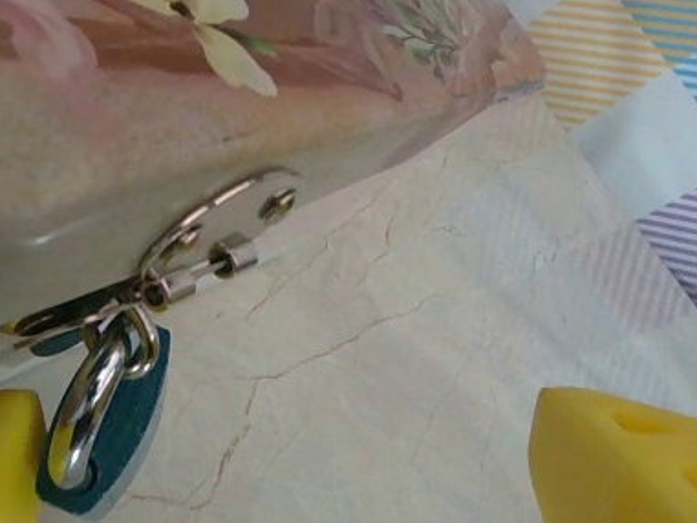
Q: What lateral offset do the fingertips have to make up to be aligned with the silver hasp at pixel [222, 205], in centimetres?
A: Looks like 0.8 cm to the left.
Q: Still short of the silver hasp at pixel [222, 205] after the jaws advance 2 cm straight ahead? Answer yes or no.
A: No
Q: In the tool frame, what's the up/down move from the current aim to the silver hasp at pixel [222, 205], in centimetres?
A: You need 2.9 cm up.
